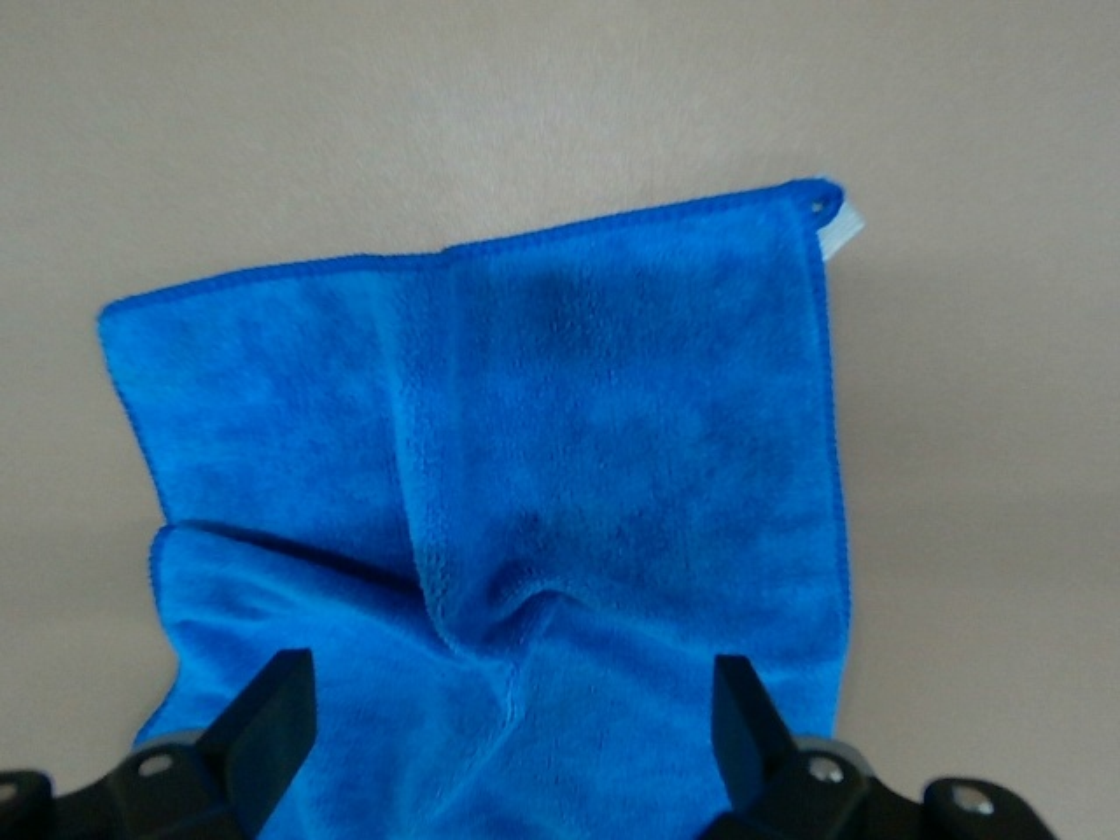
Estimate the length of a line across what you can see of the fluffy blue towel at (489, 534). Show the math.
True size ≈ 23.9 cm
Opposite edges: (153, 568), (840, 500)
Size in the image = √((840 − 153)² + (568 − 500)²) = 690 px
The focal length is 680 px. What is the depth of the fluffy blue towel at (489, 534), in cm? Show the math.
Distance = focal length × true size ÷ size in the image = 680 × 23.9 ÷ 690 = 23.6 cm
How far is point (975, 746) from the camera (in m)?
0.27
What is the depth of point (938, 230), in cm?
21.6
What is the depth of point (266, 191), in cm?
21.5
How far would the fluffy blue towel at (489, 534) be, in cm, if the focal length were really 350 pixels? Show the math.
Distance = focal length × true size ÷ size in the image = 350 × 23.9 ÷ 690 = 12.1 cm
